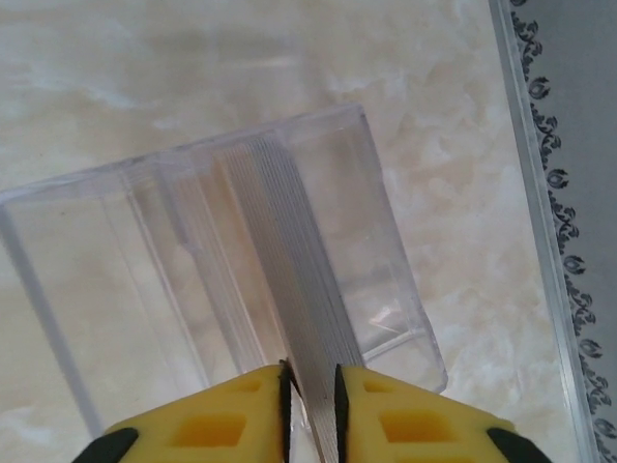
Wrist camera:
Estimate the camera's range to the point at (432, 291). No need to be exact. The point at (432, 291) sits about 0.19 m away.
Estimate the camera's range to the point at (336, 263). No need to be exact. The point at (336, 263) sits about 0.18 m away.
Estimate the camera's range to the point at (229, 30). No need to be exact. The point at (229, 30) sits about 0.16 m away.
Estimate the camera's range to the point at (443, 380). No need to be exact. The point at (443, 380) sits about 0.19 m away.
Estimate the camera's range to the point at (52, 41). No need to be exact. The point at (52, 41) sits about 0.14 m away.
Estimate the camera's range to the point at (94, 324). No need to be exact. The point at (94, 324) sits about 0.15 m away.
